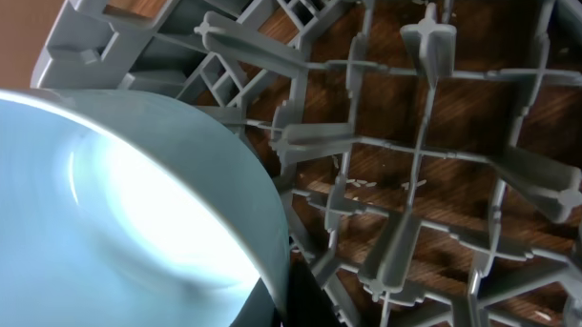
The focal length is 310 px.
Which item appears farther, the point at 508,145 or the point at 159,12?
the point at 159,12

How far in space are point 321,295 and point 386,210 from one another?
0.111 metres

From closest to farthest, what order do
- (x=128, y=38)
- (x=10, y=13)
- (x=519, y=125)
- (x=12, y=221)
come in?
(x=12, y=221) < (x=519, y=125) < (x=128, y=38) < (x=10, y=13)

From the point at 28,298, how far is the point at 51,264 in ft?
0.042

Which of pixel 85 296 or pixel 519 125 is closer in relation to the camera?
pixel 85 296

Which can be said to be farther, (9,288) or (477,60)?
(477,60)

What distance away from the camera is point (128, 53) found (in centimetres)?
17.3

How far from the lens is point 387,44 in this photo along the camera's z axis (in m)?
0.163

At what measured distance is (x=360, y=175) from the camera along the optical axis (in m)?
0.179

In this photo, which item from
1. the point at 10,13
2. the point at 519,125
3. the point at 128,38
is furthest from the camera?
the point at 10,13

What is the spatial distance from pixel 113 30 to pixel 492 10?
185mm

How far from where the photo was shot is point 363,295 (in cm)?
18.4

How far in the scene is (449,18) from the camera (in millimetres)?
148

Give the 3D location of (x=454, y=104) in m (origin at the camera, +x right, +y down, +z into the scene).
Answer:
(0.081, -0.029, 0.154)

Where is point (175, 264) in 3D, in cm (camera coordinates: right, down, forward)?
(-5.1, 4.4, 13.5)

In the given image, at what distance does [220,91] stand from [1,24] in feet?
1.060

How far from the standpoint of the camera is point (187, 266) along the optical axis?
0.135 meters

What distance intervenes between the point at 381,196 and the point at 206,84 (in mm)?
134

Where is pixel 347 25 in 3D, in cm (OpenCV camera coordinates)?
(3.2, -7.7, 17.2)

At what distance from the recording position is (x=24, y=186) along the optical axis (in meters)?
0.106

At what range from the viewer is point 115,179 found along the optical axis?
12.3 centimetres

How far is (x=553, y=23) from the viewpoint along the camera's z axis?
0.133 meters

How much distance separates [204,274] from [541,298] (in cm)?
15.5
